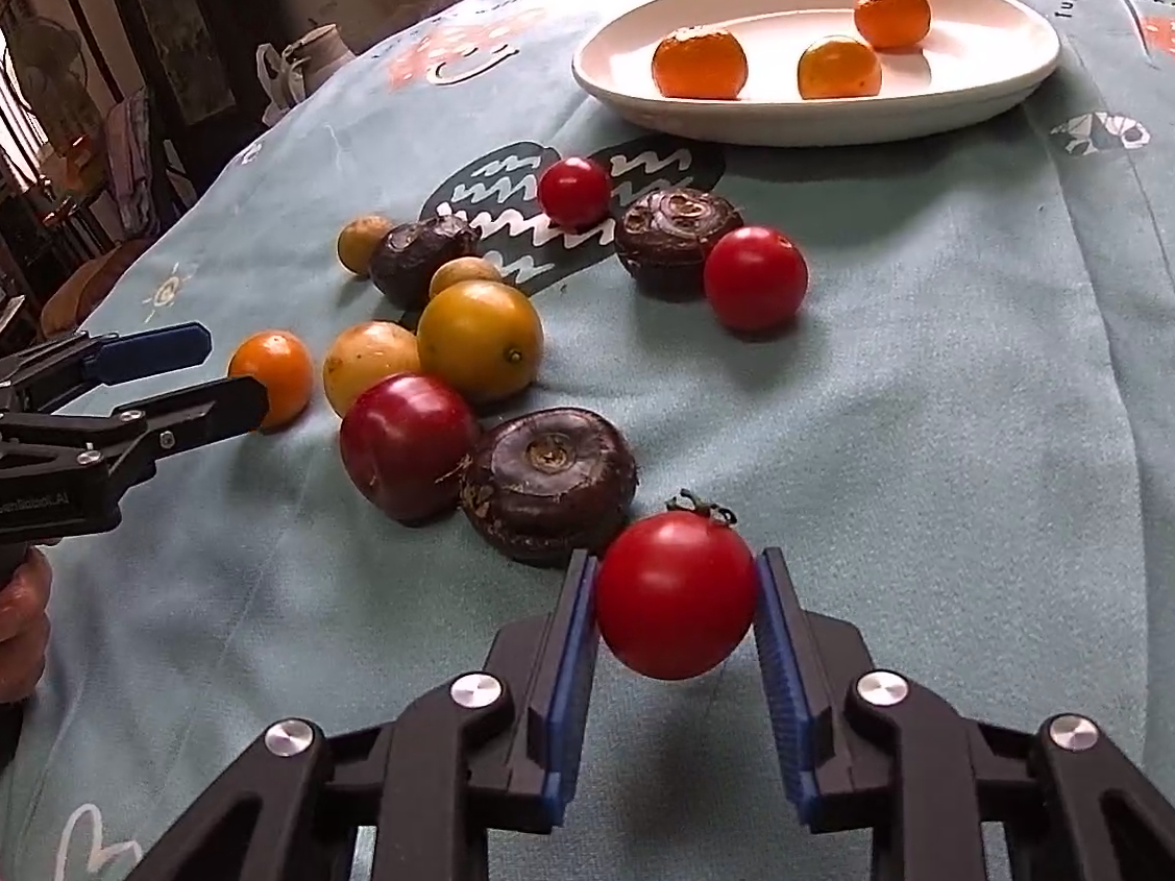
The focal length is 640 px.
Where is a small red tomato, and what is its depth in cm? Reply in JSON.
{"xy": [676, 581], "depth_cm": 10.3}
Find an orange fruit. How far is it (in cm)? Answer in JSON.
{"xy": [270, 355], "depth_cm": 20.1}
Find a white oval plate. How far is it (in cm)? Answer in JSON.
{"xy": [988, 49], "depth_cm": 28.2}
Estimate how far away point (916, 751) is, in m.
0.064
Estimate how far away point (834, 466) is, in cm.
14.9
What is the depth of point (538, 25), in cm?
42.7
